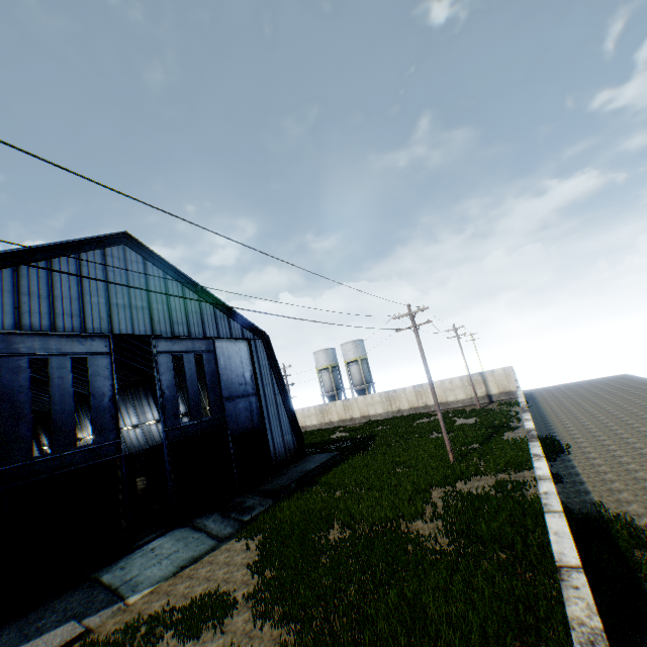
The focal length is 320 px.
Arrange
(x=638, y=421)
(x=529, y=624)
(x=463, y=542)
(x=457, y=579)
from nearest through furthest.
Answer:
(x=529, y=624), (x=457, y=579), (x=463, y=542), (x=638, y=421)

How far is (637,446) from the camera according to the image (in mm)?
15727

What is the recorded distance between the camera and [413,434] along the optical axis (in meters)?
30.2

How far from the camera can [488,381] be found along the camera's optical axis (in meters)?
39.1

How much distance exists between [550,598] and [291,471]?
61.5 feet

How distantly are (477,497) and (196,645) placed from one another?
10.9 metres

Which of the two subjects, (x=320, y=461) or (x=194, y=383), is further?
(x=320, y=461)

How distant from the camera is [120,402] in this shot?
129ft

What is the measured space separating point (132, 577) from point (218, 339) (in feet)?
46.1

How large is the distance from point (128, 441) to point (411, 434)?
1339 inches

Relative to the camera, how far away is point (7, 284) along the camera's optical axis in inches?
559

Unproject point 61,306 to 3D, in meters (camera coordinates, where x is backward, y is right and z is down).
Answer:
(-15.70, -12.73, -0.81)

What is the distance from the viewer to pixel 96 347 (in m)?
16.4

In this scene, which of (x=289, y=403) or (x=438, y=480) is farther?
(x=289, y=403)

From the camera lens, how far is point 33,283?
49.3ft

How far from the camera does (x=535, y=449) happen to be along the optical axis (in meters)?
6.80

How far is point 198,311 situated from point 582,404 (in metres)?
31.7

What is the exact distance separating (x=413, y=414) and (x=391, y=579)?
33.4m

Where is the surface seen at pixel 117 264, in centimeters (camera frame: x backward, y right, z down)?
(-1878, -1194, -343)

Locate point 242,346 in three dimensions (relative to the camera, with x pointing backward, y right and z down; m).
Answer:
(-25.66, -6.45, 1.80)

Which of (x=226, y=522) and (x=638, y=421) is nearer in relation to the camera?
(x=226, y=522)

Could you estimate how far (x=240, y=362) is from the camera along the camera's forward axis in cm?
2495

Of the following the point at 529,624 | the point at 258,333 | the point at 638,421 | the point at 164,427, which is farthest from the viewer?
the point at 258,333
